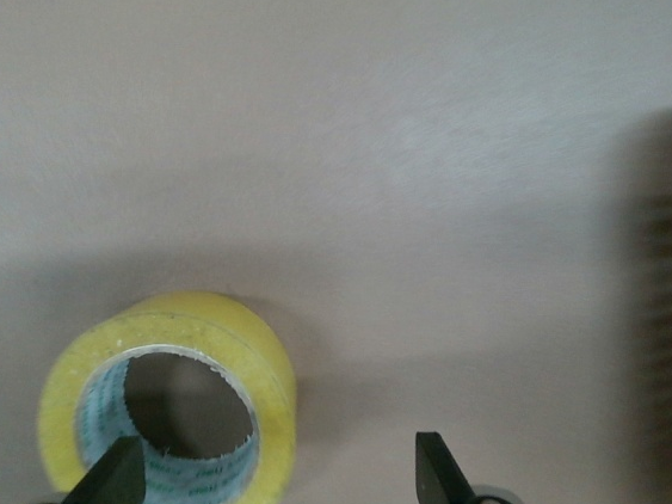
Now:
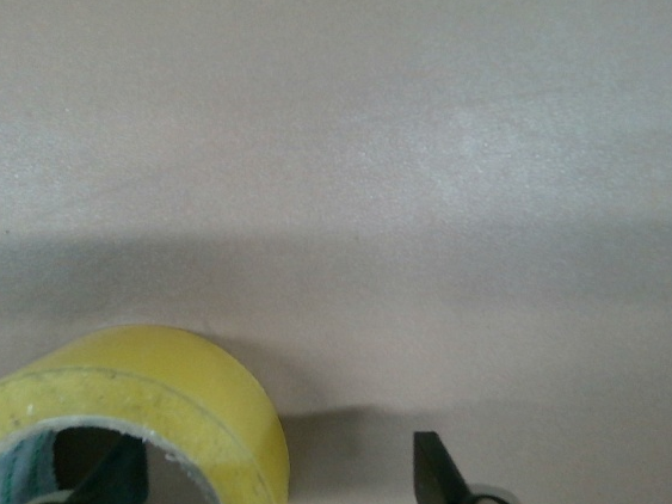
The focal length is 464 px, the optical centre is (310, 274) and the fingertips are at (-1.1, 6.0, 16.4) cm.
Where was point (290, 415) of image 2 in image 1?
[294, 349]
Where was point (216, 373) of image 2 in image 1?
[239, 316]
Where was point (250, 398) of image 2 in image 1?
[262, 331]
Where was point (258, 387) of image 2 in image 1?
[269, 329]
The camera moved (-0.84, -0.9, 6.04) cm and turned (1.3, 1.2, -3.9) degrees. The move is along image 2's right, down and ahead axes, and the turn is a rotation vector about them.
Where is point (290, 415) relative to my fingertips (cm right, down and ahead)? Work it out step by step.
In image 1: (294, 349)
Lens distortion: small
Without the rotation = (294, 349) rotated by (-1.3, -1.2, 3.9) degrees = (279, 358)
Shift in y = 358 - 415 = -57 px
Pixels from centre = 358 - 274 = 84 px
Depth = (focal length × move down - pixels from centre × move ahead) / shift = (464 × (-0.9) - 84 × 6.04) / (-57) = (-417.6 - 507.36) / (-57) = -924.96 / (-57) = 16.2 cm
Right of the camera = (x - centre x) × depth / focal length = (290 - 310) × 16.2 / 464 = -0.7 cm
Down from the camera = (y - centre y) × depth / focal length = (415 - 274) × 16.2 / 464 = 4.9 cm
Offset = (right, down, depth) - fingertips = (-0.7, 4.9, 16.2) - (-1.1, 6.0, 16.4) = (0.4, -1.1, -0.2) cm
Is that point where the fingertips would close? maybe
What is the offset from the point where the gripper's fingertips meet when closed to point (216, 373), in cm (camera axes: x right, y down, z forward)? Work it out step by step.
In image 1: (239, 316)
Lens distortion: small
Without the rotation = (239, 316) rotated by (-1.3, -1.2, 3.9) degrees = (226, 322)
Shift in y = 322 - 373 = -51 px
Pixels from centre = 322 - 274 = 48 px
Depth = (focal length × move down - pixels from centre × move ahead) / shift = (464 × (-0.9) - 48 × 6.04) / (-51) = (-417.6 - 289.92) / (-51) = -707.52 / (-51) = 13.9 cm
Right of the camera = (x - centre x) × depth / focal length = (216 - 310) × 13.9 / 464 = -2.8 cm
Down from the camera = (y - centre y) × depth / focal length = (373 - 274) × 13.9 / 464 = 3.0 cm
Offset = (right, down, depth) - fingertips = (-2.8, 3.0, 13.9) - (-1.1, 6.0, 16.4) = (-1.7, -3.0, -2.5) cm
Is that point where the fingertips would close? no
